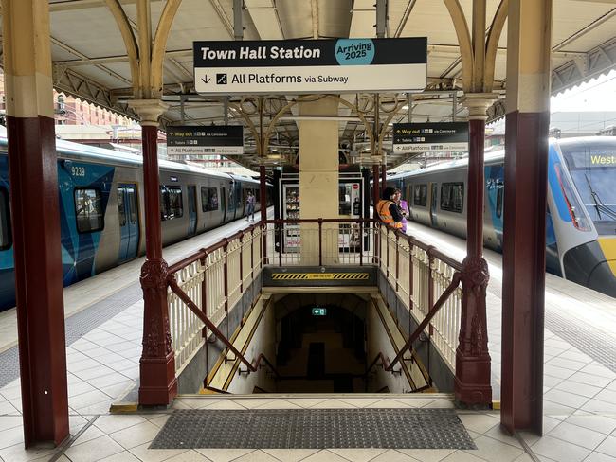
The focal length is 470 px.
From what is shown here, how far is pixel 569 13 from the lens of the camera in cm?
548

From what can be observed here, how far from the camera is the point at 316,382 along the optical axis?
12.1 m

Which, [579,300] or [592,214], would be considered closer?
[579,300]

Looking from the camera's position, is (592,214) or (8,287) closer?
(8,287)

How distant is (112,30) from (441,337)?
5.52 meters

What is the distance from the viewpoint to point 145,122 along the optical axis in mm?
3730

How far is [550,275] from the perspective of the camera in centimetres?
855

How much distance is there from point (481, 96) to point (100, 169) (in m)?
7.56

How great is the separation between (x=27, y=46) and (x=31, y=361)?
1.99 m

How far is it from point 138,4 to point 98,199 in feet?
20.0

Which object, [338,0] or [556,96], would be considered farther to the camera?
[556,96]

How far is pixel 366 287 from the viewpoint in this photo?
9.55 metres

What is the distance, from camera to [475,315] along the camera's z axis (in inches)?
144

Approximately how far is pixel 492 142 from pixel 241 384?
1208 inches

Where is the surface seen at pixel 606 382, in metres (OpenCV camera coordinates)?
(2.57, 1.31, 4.04)

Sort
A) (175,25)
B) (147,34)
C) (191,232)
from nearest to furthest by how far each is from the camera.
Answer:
(147,34)
(175,25)
(191,232)

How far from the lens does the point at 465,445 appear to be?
3.02 meters

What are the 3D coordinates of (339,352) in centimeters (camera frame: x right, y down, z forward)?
(91, 349, 1345)

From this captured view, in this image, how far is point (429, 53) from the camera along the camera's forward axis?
7.29 metres

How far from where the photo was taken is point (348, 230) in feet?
35.5

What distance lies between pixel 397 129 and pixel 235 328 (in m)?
5.00

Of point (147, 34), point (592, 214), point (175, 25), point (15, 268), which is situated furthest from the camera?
point (592, 214)

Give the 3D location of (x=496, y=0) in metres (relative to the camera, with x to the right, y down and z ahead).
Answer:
(2.18, -2.68, 5.43)
